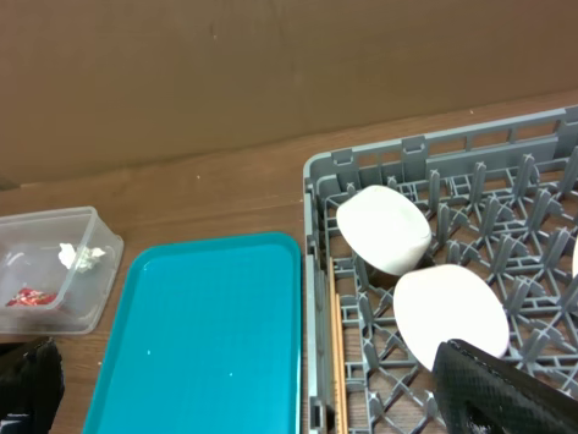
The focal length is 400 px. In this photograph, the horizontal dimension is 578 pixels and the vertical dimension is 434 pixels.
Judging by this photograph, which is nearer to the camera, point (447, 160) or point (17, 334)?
point (447, 160)

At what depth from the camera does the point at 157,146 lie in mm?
799

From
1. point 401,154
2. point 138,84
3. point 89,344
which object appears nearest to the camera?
point 401,154

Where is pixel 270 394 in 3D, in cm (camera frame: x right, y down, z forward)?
(-2.4, 22.3, 49.9)

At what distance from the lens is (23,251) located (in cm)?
77.4

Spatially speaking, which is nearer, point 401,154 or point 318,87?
point 401,154

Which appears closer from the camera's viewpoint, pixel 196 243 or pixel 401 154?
pixel 401 154

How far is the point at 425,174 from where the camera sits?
0.589m

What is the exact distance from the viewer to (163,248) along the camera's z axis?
2.196 feet

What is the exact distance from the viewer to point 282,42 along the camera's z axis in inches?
23.86

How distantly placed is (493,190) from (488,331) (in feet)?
0.834

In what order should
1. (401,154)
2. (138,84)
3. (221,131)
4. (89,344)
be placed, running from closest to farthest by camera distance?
1. (401,154)
2. (89,344)
3. (138,84)
4. (221,131)

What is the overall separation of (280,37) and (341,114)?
181 mm

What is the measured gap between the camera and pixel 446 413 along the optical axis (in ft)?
0.309

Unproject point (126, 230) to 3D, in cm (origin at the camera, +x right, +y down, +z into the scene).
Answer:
(-31.5, 2.6, 74.1)

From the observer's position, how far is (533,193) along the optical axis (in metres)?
0.557

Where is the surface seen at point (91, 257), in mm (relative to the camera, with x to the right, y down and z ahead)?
(-324, 66, 618)

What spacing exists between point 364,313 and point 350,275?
7.2cm

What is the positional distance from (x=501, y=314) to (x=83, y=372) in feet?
1.883

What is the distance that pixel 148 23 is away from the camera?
58.4 cm

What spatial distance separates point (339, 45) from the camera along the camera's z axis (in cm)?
60.7

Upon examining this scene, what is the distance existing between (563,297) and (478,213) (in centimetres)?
14.5

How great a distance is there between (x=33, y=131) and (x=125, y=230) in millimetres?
313
